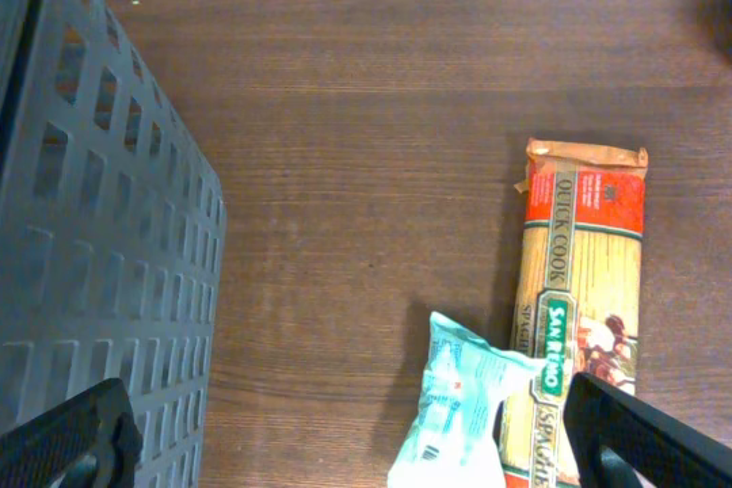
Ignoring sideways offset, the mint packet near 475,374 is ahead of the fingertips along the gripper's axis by 17 cm.
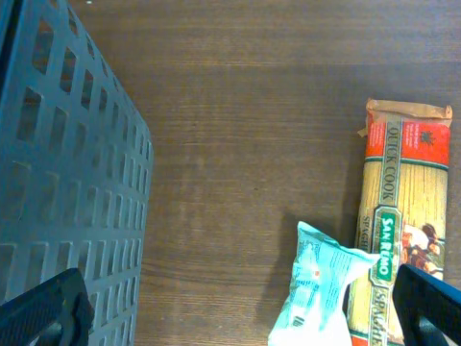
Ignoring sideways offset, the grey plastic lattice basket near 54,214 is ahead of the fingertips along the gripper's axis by 7 cm.
